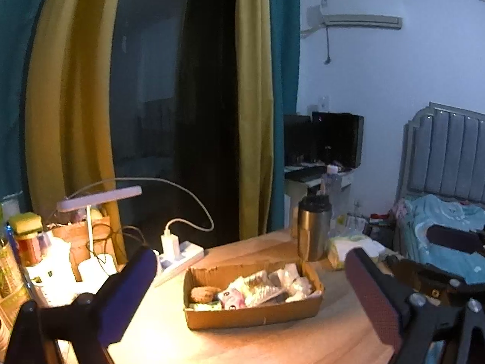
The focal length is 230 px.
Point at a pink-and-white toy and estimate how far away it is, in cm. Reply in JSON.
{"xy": [231, 297], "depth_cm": 41.7}
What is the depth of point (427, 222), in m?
1.207
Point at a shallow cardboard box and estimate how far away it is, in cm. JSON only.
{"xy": [254, 314], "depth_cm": 36.6}
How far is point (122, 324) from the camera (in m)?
0.072
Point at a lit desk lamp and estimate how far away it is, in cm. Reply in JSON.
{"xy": [100, 197], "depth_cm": 32.2}
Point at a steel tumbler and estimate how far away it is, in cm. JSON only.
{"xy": [313, 227], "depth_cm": 55.7}
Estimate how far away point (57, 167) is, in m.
0.436
